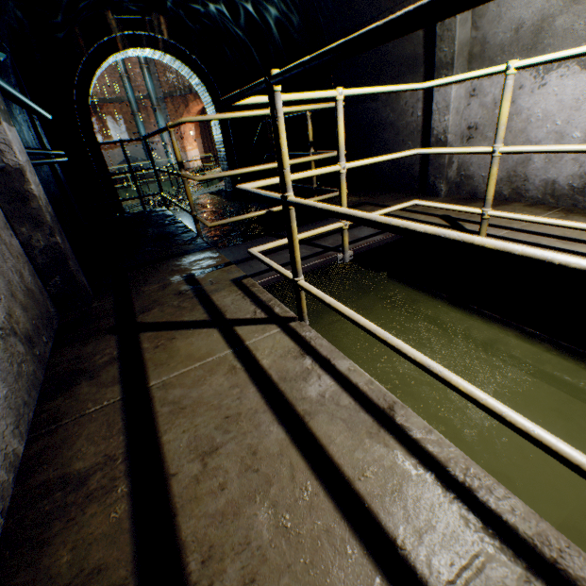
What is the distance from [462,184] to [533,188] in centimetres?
82

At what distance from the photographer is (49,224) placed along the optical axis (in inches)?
81.6

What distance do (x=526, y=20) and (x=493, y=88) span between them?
558mm

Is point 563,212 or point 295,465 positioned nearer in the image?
point 295,465

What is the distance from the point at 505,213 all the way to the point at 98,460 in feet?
9.55

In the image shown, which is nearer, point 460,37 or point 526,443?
point 526,443

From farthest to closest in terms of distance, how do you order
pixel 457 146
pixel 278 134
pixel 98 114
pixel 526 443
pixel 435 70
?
pixel 98 114 → pixel 457 146 → pixel 435 70 → pixel 526 443 → pixel 278 134

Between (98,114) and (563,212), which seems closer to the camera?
(563,212)

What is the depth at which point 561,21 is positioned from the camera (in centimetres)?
265

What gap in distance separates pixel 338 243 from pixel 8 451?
2631 millimetres

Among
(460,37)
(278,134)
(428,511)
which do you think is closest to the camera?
(428,511)

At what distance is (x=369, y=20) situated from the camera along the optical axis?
13.7 ft

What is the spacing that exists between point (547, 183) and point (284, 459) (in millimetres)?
3827

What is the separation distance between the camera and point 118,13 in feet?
21.8

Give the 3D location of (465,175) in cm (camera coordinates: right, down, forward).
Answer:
(222, -150, 386)

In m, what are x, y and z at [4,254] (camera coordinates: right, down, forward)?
(-1.66, -0.22, 1.74)

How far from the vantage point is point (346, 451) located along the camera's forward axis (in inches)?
42.4

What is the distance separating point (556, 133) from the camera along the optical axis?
2.96 meters

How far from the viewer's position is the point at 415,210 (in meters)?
3.63

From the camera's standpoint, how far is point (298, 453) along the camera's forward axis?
3.58 ft

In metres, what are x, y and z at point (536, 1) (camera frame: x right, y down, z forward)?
(2.22, -2.66, 2.73)

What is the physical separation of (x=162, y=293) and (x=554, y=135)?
3999mm

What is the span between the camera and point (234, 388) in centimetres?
142
